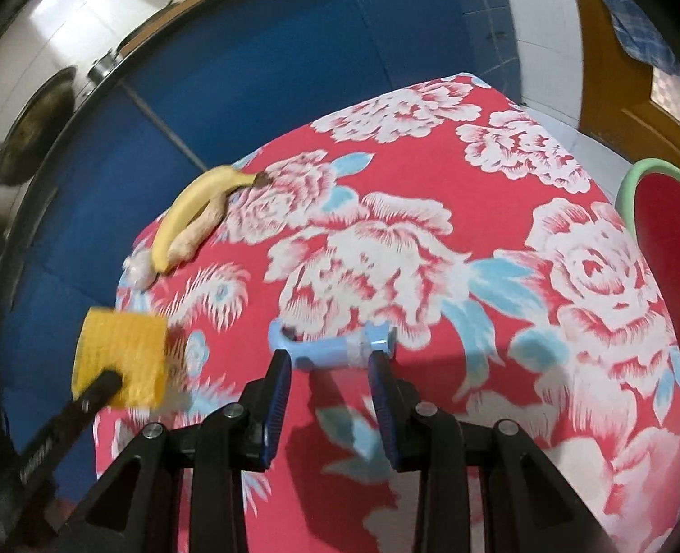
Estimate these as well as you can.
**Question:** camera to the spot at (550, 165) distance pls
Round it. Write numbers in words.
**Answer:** fifteen centimetres

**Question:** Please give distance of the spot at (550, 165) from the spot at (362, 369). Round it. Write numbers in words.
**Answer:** nineteen centimetres

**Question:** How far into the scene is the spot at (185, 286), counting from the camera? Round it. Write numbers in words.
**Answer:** twenty-four centimetres

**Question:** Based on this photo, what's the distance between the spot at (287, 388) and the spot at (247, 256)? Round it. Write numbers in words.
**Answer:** fourteen centimetres

